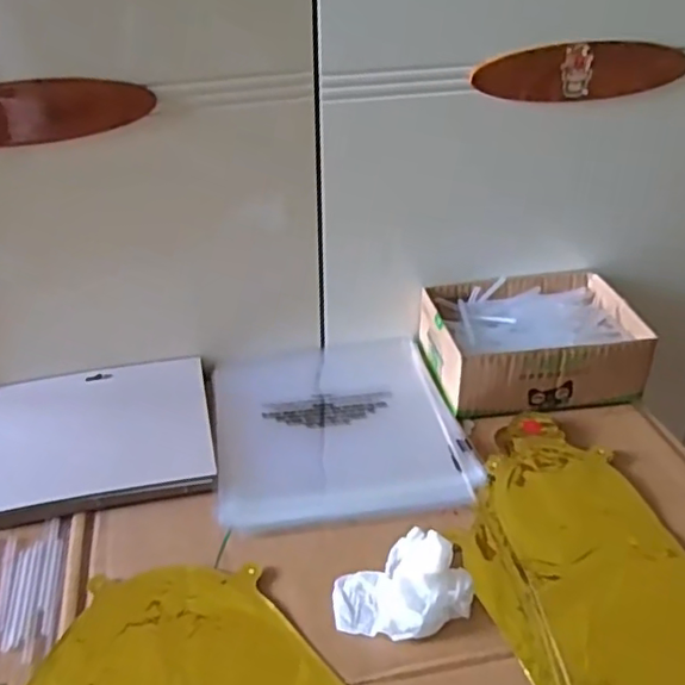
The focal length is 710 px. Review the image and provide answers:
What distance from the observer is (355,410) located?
2.181 feet

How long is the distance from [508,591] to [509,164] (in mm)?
402

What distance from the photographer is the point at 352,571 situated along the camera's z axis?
52.3 centimetres

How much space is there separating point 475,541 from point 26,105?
47.2cm

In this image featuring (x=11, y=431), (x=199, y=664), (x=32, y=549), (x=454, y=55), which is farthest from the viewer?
(x=454, y=55)

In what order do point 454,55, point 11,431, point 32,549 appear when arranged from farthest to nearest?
1. point 454,55
2. point 11,431
3. point 32,549

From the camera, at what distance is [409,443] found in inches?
24.76

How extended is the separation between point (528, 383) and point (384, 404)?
0.432ft

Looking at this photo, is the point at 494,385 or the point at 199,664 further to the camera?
the point at 494,385

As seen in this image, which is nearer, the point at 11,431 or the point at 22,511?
the point at 22,511

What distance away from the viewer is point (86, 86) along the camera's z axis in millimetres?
529

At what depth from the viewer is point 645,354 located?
0.656m

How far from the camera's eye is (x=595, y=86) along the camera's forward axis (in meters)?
0.636

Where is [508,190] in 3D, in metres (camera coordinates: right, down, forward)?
(0.165, -0.153, 0.713)

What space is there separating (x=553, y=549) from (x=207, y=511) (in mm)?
264

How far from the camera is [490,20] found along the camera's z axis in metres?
0.709

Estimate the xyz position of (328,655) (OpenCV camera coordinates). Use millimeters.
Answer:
(-10, 203, 470)

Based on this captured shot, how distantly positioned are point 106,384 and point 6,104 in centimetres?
27.5

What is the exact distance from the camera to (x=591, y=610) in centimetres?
49.1

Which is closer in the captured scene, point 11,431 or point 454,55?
point 11,431

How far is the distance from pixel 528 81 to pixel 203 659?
0.524 meters

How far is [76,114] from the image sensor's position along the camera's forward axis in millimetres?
538

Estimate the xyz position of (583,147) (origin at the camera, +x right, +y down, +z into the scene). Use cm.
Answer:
(23.4, -19.1, 69.6)
